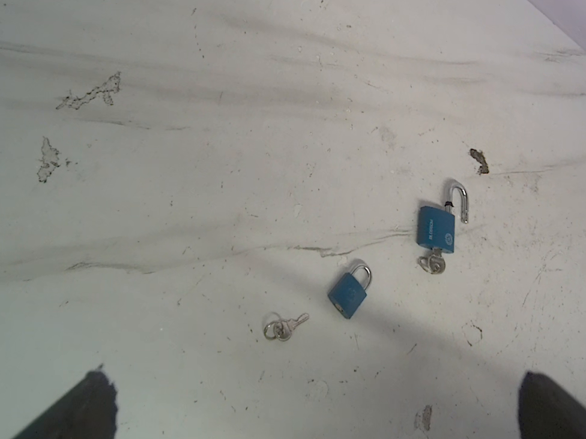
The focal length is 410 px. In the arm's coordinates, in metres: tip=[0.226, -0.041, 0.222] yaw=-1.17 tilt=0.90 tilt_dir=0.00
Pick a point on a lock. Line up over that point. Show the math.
Lock: at (437, 222)
Going straight down, the gripper lands at: (179, 349)
Error right in the picture ~ 0.219 m
Error up in the picture ~ 0.097 m
Picture right, in the arm's axes = (cos(yaw), sin(yaw)) = (cos(-1.17), sin(-1.17)) = (0.390, -0.921)
Picture up, in the arm's axes = (-sin(yaw), cos(yaw)) = (0.921, 0.390)
Move = error right * picture right + error up * picture up = 0.219 * (0.390, -0.921) + 0.097 * (0.921, 0.390) = (0.175, -0.164) m
Goal = tip + move = (0.226, -0.041) + (0.175, -0.164) = (0.401, -0.205) m
Length of the move = sqrt(0.175**2 + (-0.164)**2) = 0.240 m
Lined up to begin with (within 0.02 m)? 0.240 >= 0.02, so no
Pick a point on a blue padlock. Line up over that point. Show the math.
Blue padlock: at (346, 294)
Going straight down, the gripper lands at: (179, 349)
Error right in the picture ~ 0.122 m
Error up in the picture ~ 0.035 m
Picture right, in the arm's axes = (cos(yaw), sin(yaw)) = (cos(-1.17), sin(-1.17)) = (0.390, -0.921)
Picture up, in the arm's axes = (-sin(yaw), cos(yaw)) = (0.921, 0.390)
Move = error right * picture right + error up * picture up = 0.122 * (0.390, -0.921) + 0.035 * (0.921, 0.390) = (0.080, -0.099) m
Goal = tip + move = (0.226, -0.041) + (0.080, -0.099) = (0.306, -0.140) m
Length of the move = sqrt(0.080**2 + (-0.099)**2) = 0.127 m
Lined up to begin with (within 0.02 m)? 0.127 >= 0.02, so no
